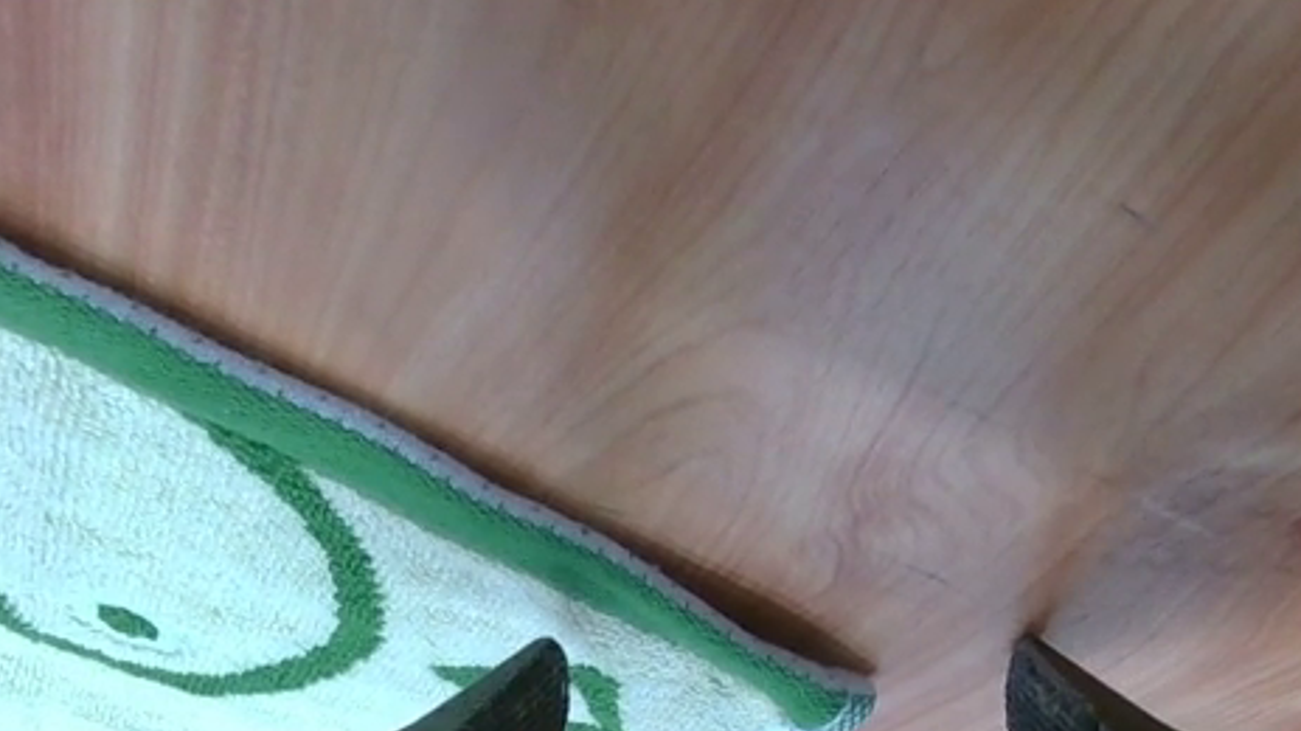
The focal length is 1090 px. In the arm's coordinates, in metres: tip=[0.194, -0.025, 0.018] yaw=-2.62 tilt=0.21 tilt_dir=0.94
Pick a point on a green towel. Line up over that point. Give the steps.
Green towel: pixel (195, 577)
Where the gripper would land: (791, 652)
Error right in the image ≈ -0.094 m
Error up in the image ≈ -0.009 m, ignoring height (the point only appears above the landing spot because of the viewpoint)
Image right, in the arm's axes = (cos(yaw), sin(yaw)) = (cos(-2.62), sin(-2.62)) = (-0.867, -0.498)
Image up, in the arm's axes = (-sin(yaw), cos(yaw)) = (0.498, -0.867)
Move = error right × image right + error up × image up = -0.094 × (-0.867, -0.498) + (-0.009) × (0.498, -0.867) = (0.077, 0.055) m
New position = tip + move = (0.194, -0.025) + (0.077, 0.055) = (0.271, 0.030) m
Distance to move = √(0.077² + 0.055²) = 0.095 m
Lined up before the move (within 0.02 m)? 0.095 ≥ 0.02, so no
